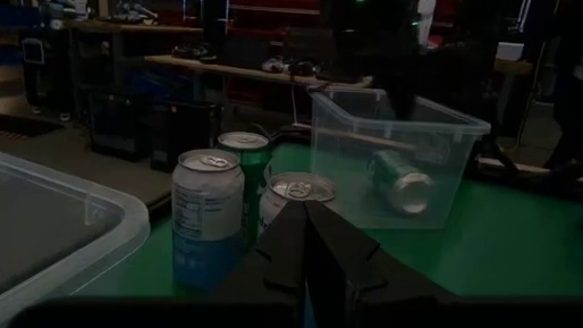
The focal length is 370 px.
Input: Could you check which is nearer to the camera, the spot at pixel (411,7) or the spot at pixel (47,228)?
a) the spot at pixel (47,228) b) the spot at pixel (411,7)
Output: a)
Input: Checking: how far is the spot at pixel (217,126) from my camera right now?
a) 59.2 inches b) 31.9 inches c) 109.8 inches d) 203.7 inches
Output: c)
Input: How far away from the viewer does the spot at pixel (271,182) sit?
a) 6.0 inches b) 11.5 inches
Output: b)
